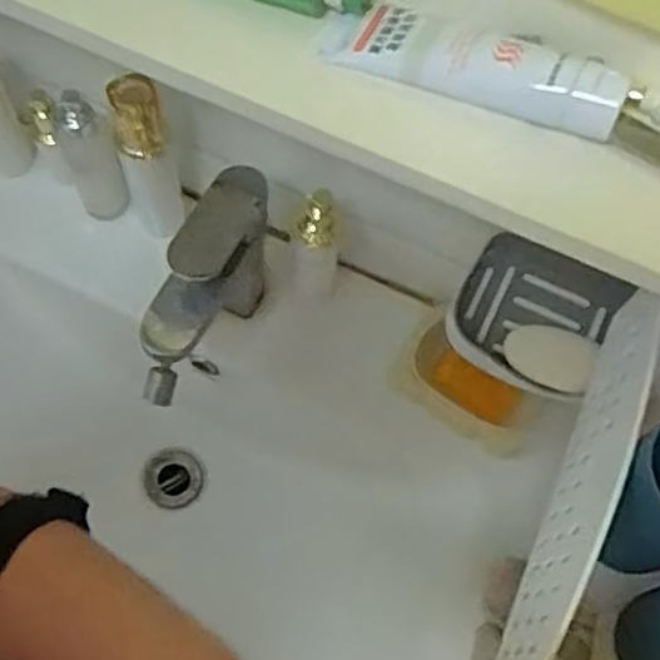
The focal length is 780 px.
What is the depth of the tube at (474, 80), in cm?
40.4
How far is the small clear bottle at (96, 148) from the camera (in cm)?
67.3
